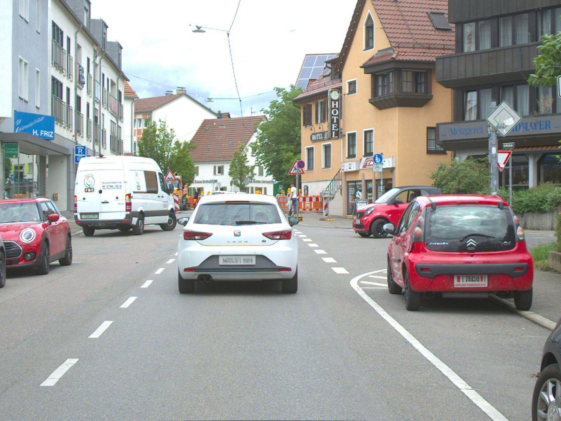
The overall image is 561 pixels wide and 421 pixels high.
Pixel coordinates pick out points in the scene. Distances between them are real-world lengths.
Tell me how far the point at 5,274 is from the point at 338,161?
183 ft

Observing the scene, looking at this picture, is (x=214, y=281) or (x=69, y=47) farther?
(x=69, y=47)

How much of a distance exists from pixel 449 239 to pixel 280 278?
101 inches

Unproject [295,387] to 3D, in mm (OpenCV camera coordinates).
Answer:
(120, 1374, 9406)

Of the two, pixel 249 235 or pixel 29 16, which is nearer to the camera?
pixel 249 235

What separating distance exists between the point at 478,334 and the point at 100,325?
4.22 meters

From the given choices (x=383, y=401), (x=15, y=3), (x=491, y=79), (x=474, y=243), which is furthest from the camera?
(x=491, y=79)

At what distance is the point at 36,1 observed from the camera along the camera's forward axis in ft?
153

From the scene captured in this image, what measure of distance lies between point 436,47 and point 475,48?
6.87 meters

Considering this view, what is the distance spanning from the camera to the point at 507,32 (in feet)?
163

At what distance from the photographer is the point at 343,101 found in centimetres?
6287

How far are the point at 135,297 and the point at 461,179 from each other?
30584 mm

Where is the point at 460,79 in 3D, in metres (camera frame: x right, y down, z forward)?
(7.61, -5.49, 50.97)

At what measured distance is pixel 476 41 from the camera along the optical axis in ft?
168

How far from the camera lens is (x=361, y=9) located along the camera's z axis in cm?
6146

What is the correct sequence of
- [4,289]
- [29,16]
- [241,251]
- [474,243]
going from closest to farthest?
[474,243] < [241,251] < [4,289] < [29,16]

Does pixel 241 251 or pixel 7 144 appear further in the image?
pixel 7 144

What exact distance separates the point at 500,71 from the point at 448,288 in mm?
35517

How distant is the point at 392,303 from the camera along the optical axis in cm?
1628

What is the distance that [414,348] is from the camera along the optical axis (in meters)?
11.7

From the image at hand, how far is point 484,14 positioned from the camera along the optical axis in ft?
165

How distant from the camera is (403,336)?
12.8m

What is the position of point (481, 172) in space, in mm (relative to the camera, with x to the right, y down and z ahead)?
(7622, -1443, 45776)
